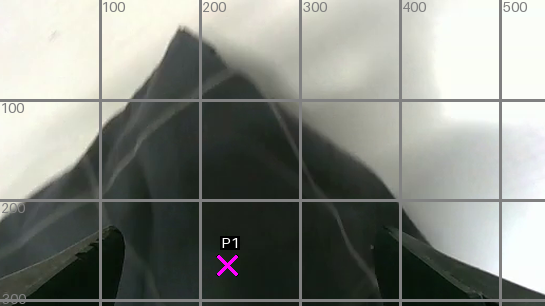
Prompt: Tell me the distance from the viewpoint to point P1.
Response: 163mm

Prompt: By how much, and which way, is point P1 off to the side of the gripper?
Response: left 8mm

